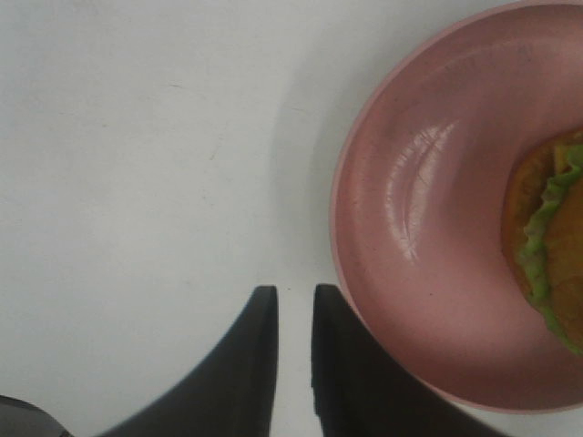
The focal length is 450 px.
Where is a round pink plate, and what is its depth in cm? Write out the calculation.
Position in the image: (427, 210)
Edges: (457, 24), (457, 398)
Size in pixels = 398 - 24 = 374 px
Physical size ~ 19.2 cm
Distance from the camera = focal length * physical size / size in pixels = 450 * 19.2 / 374 = 23.1 cm
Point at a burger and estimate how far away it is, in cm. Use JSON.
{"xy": [556, 236], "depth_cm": 19.3}
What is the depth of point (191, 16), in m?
0.241
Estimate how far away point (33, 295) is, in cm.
26.0
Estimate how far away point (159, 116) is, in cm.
24.7
